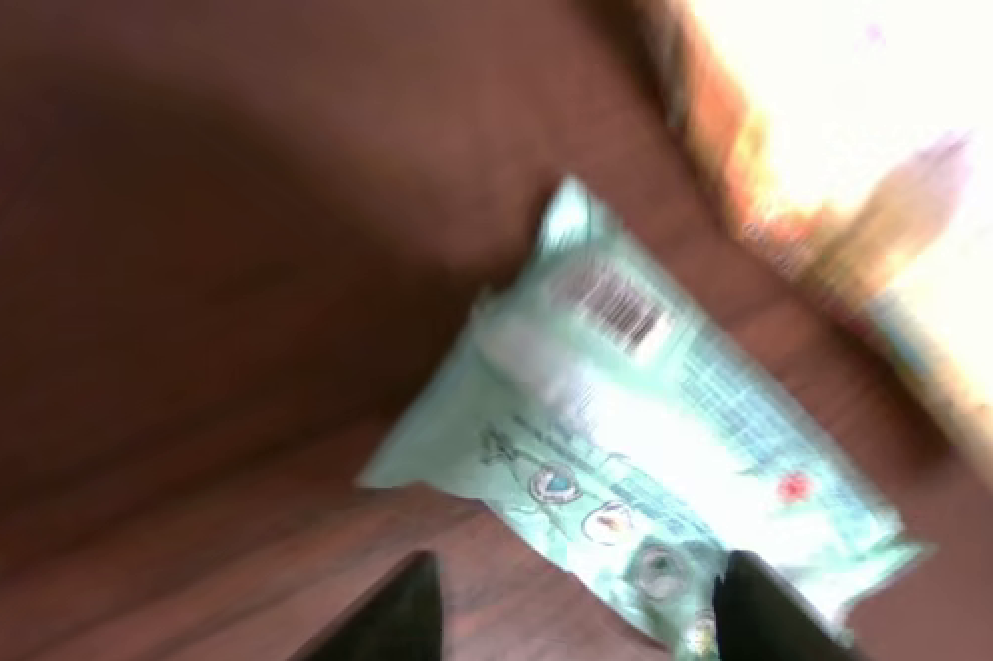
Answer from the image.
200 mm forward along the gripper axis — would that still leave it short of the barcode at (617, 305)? no
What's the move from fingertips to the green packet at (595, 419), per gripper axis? 6 mm to the right / 1 mm up / 47 mm forward
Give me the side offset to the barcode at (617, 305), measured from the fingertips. 11 mm to the right
